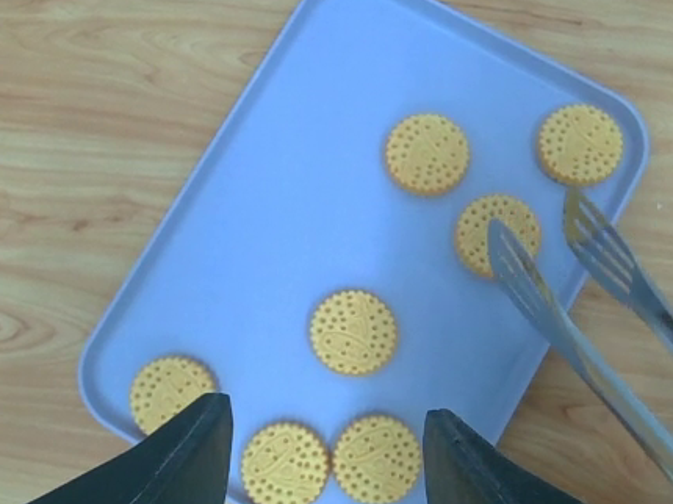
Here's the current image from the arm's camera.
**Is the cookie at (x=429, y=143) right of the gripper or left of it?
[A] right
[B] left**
A

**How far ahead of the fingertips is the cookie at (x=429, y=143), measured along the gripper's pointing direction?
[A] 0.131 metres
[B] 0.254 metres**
B

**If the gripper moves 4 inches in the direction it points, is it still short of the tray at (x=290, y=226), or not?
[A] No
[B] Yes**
B

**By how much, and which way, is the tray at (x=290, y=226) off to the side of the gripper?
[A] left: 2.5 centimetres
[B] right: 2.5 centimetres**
A

